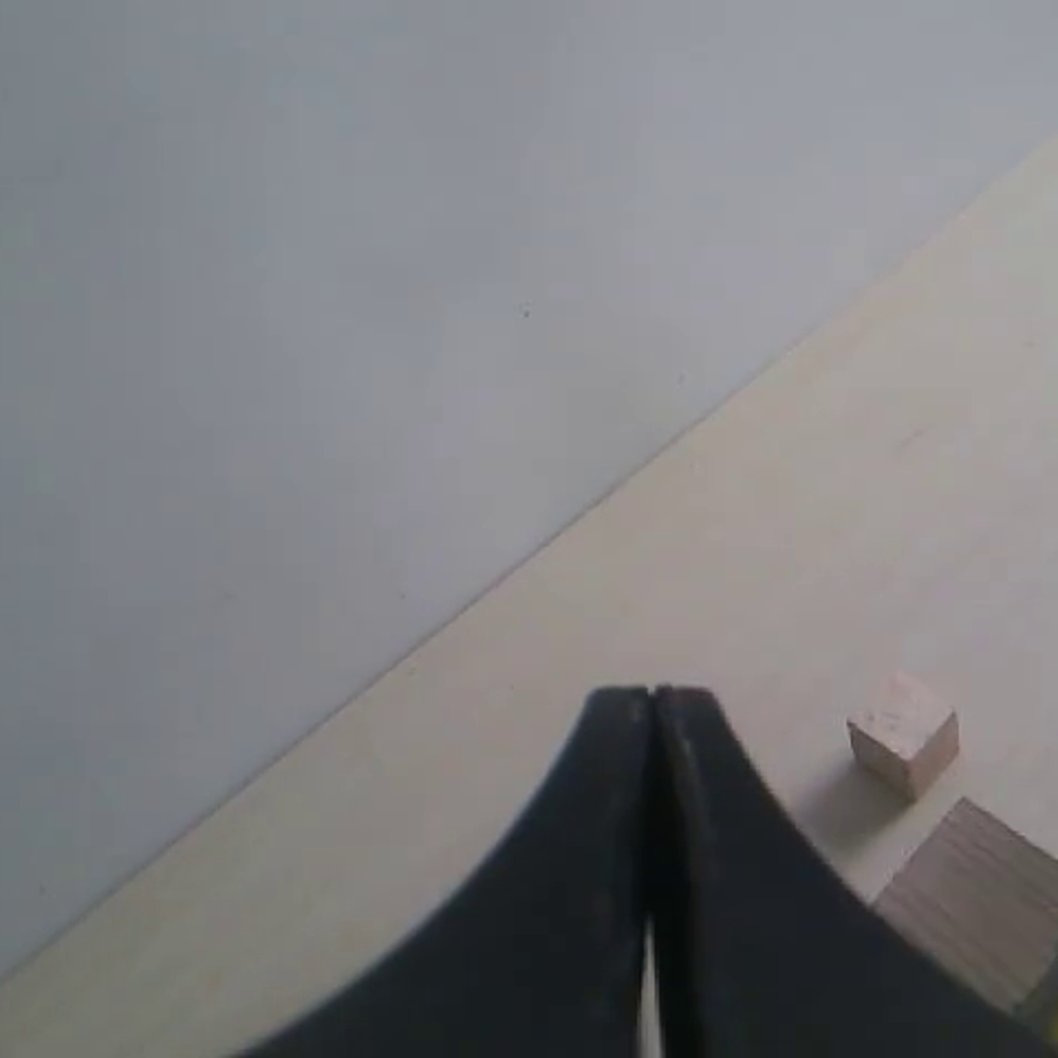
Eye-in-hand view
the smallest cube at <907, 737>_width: 5 cm
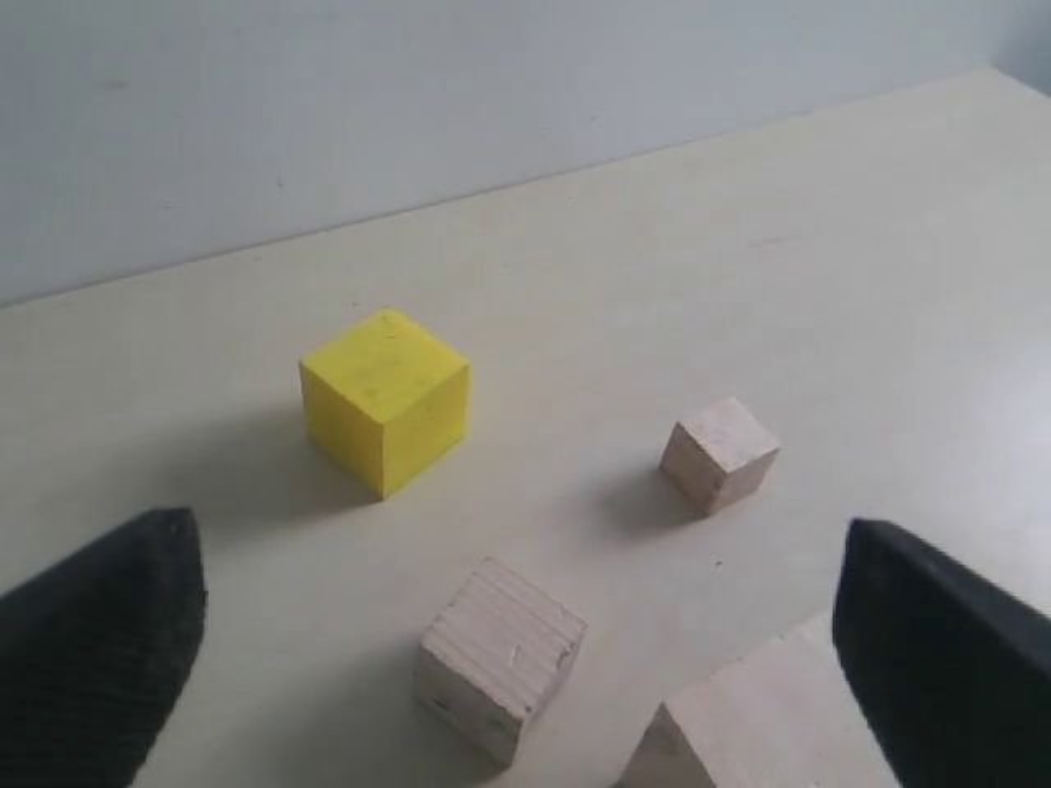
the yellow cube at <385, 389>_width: 9 cm
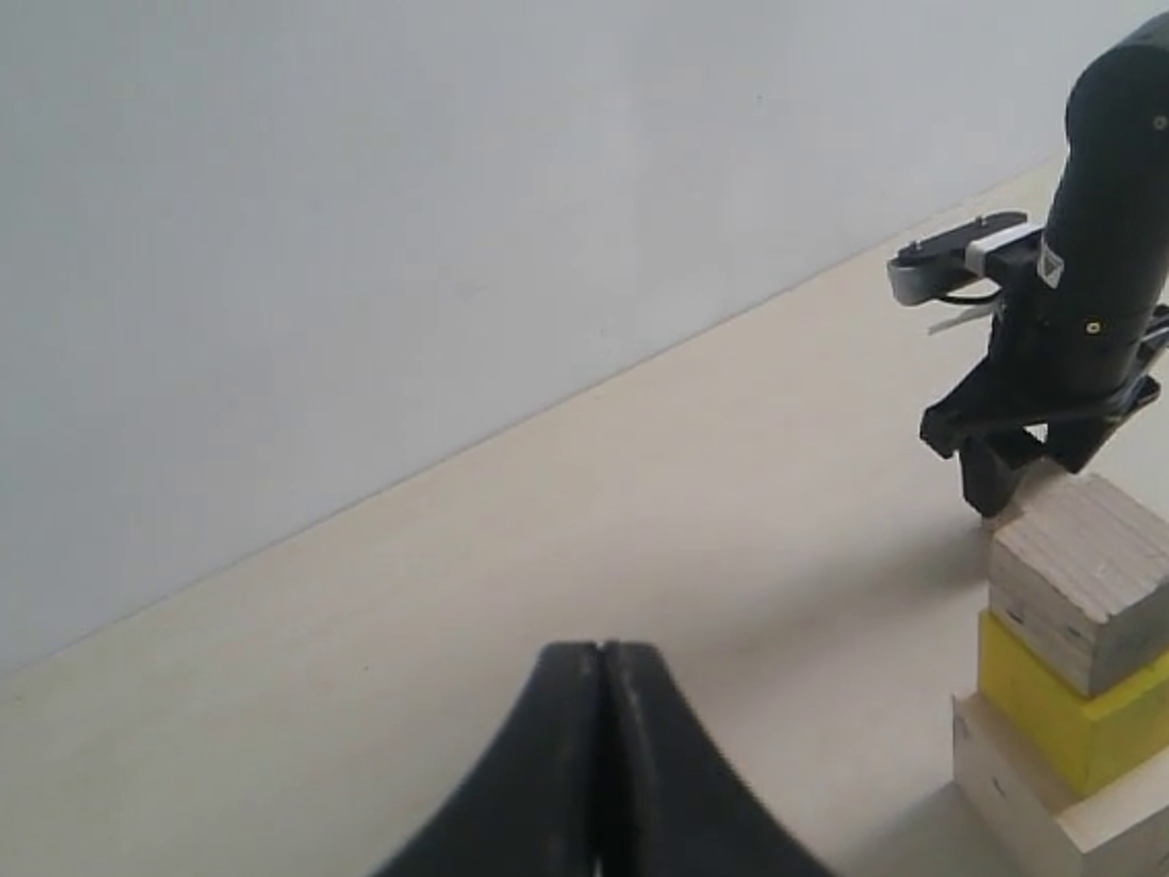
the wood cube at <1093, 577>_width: 7 cm
